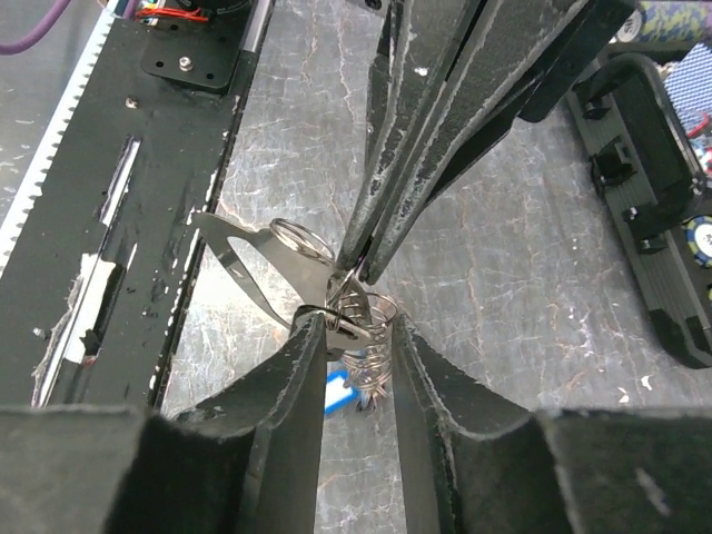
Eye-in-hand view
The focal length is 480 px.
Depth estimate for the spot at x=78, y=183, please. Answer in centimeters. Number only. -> 34.6
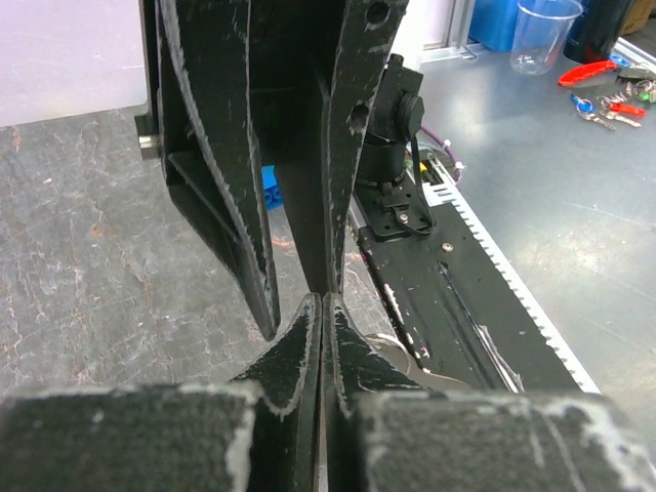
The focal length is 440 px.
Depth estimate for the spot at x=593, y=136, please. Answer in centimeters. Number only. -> 57.6
